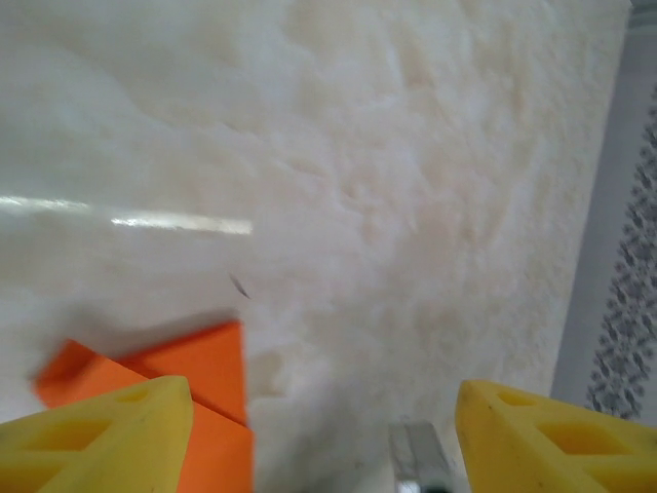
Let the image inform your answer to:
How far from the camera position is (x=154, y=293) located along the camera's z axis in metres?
0.150

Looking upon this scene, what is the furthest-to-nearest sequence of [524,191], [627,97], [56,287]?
[627,97]
[524,191]
[56,287]

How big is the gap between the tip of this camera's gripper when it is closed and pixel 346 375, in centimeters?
15.6

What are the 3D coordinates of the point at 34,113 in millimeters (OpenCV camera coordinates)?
(-83, -39, 115)

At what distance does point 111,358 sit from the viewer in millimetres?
143

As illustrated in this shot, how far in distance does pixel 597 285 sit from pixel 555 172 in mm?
276

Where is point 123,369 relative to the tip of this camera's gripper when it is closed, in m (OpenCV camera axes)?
(-0.069, 0.007, 0.045)

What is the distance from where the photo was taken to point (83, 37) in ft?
0.394

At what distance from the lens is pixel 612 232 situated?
613mm

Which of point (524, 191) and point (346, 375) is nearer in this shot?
point (346, 375)

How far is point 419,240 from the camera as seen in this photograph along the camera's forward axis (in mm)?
275

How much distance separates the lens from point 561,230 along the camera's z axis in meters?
0.510

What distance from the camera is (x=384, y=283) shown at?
10.02 inches

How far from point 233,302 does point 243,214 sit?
0.039 m

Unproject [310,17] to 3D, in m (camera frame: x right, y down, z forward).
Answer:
(-0.005, -0.103, 0.177)

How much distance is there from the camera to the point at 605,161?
609mm

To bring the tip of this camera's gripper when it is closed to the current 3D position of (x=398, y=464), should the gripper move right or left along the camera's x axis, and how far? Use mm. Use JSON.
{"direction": "right", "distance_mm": 31}

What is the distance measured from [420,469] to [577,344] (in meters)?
0.609

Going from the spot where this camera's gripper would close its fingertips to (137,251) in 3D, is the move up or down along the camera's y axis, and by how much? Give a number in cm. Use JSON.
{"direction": "up", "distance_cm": 3.4}

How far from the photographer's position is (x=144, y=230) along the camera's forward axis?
0.143 metres

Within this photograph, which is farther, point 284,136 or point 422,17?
point 422,17

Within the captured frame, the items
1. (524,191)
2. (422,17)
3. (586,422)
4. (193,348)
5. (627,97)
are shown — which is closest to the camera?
(586,422)

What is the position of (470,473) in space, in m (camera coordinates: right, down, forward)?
(0.032, 0.048, 0.086)

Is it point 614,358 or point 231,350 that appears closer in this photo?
point 231,350

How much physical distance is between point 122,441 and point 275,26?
16.0cm

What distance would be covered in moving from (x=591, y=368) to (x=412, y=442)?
24.26 inches

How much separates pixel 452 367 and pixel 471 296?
64mm
